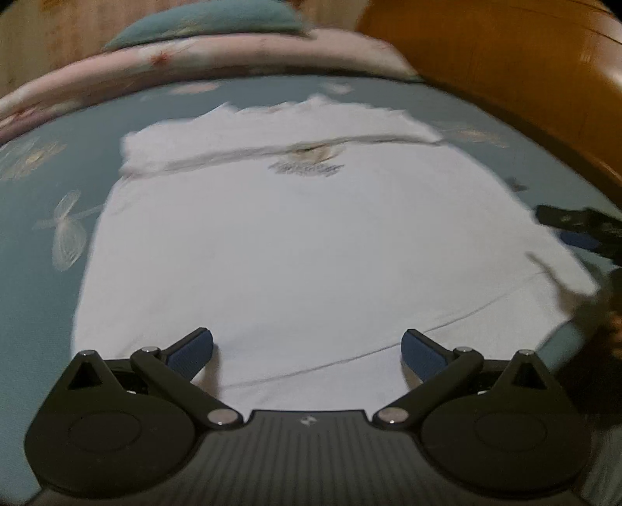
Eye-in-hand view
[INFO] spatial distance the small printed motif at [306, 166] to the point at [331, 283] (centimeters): 17
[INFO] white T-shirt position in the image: [295, 241]
